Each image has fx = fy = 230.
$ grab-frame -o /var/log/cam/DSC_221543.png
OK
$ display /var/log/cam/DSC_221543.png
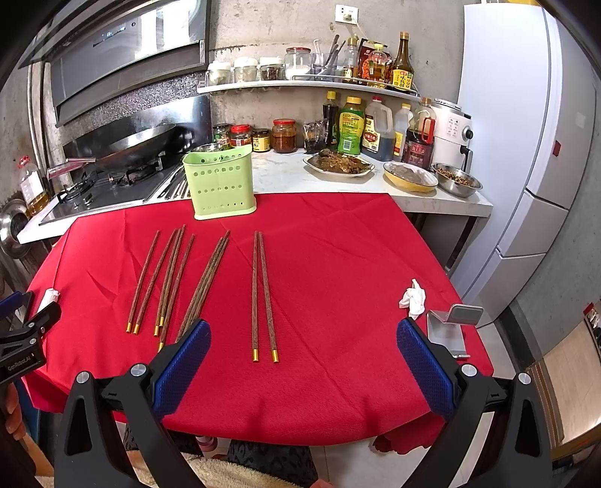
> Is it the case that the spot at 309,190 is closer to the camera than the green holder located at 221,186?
No.
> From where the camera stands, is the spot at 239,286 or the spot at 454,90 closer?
The spot at 239,286.
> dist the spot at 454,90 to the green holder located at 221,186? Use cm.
110.1 centimeters.
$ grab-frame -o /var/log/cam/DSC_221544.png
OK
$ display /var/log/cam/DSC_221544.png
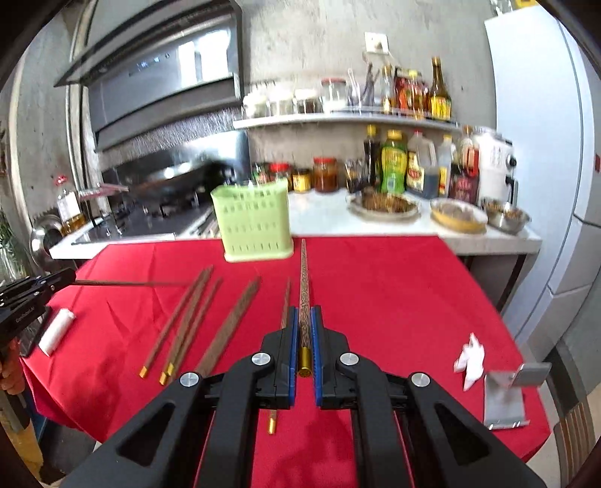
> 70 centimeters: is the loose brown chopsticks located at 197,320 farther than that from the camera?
No.
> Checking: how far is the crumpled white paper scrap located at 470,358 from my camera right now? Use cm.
19.2 centimeters.
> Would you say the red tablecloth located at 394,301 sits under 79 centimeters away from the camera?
Yes.
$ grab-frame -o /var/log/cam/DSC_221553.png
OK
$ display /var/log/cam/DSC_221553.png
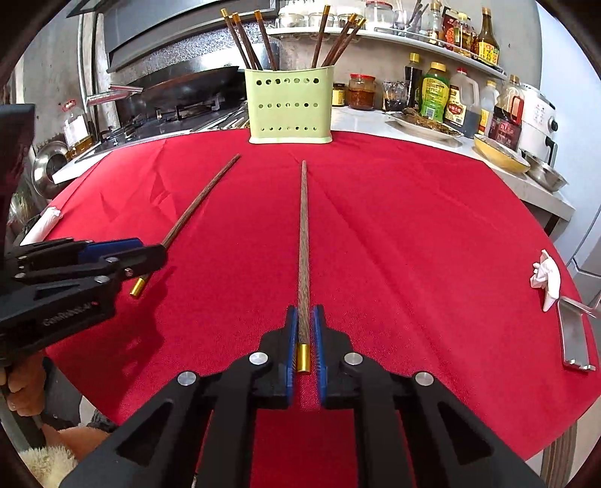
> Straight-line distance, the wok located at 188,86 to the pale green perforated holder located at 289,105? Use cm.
41.7 centimeters.
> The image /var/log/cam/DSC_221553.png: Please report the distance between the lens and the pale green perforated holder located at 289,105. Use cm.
30.7 centimeters.
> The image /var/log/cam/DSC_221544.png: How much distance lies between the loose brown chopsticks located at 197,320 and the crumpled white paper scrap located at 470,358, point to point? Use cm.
36.4 centimeters.
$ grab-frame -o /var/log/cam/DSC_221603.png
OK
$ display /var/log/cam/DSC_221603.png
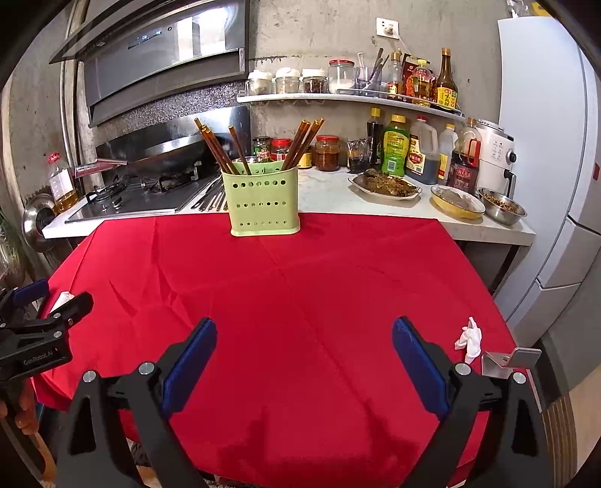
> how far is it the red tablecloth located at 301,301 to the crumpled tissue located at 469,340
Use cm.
23.8 centimeters.
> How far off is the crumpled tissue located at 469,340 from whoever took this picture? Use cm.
22.4 centimeters.
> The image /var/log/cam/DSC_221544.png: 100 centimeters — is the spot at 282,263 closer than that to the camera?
Yes.
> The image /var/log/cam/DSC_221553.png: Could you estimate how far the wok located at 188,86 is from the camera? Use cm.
46.1 centimeters.
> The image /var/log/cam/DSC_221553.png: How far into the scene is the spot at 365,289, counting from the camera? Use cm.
14.9 centimeters.
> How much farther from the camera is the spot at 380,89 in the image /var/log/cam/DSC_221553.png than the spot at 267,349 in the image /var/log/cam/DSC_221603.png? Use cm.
37.8 centimeters.
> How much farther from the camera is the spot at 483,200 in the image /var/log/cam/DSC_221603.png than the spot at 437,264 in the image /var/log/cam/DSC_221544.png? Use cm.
17.8 centimeters.
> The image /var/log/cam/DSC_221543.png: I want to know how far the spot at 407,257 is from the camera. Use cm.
39.9 centimeters.
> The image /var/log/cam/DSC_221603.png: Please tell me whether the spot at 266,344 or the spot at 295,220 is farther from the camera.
The spot at 295,220.
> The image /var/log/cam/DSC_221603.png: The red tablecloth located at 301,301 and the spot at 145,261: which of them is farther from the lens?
The spot at 145,261.
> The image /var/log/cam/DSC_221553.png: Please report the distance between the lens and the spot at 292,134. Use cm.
34.2 centimeters.
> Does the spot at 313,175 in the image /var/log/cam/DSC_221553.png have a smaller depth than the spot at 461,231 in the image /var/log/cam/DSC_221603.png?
Yes.
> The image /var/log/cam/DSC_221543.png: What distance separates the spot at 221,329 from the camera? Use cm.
28.3 centimeters.
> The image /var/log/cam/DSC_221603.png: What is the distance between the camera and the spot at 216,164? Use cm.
88.1 centimeters.
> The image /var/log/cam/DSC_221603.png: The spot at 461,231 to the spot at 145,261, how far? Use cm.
77.6 centimeters.
